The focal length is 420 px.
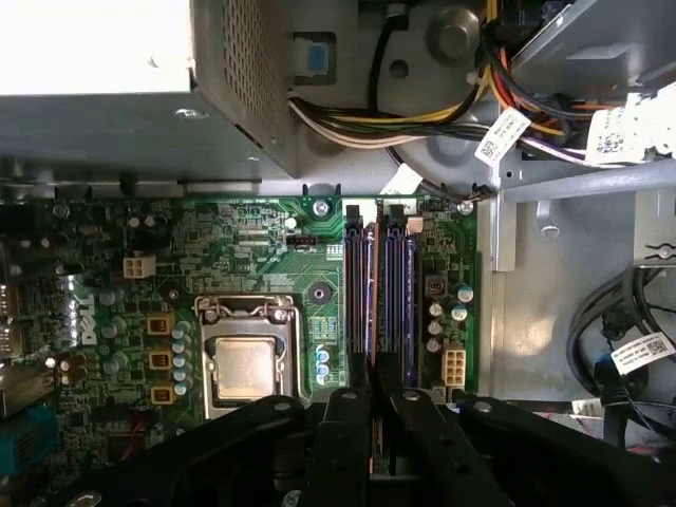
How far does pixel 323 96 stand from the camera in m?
0.214

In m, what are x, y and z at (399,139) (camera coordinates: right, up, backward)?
(0.031, 0.060, -0.210)

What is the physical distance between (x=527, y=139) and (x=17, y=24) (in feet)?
0.619

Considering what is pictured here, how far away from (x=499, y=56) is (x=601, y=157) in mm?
72

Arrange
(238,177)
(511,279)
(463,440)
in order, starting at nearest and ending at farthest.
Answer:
(463,440) → (238,177) → (511,279)

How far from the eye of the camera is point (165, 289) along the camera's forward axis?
21.5 cm

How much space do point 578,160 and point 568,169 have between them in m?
0.019

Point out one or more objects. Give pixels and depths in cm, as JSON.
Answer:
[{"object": "silver square processor", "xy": [245, 365], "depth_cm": 21.4}, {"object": "green motherboard", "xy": [160, 265], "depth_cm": 21.4}]

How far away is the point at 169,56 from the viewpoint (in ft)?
0.217

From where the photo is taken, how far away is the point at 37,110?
7.7cm

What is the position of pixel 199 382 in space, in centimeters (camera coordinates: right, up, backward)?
(-7.2, -6.5, -21.6)

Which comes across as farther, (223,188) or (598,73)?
(223,188)

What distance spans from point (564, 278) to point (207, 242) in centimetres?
19.4

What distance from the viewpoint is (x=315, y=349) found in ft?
0.711

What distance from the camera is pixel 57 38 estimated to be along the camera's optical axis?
0.217ft

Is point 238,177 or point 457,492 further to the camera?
point 238,177

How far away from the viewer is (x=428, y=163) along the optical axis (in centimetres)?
21.8

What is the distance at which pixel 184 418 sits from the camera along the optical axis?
8.69 inches
